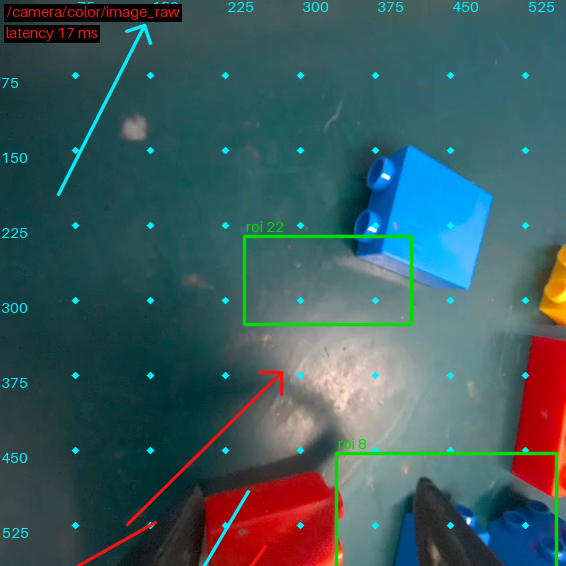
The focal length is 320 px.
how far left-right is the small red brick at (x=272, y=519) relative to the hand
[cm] left by 0.9
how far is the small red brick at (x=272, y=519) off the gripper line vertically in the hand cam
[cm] down by 0.4
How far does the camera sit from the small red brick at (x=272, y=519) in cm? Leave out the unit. 8.9
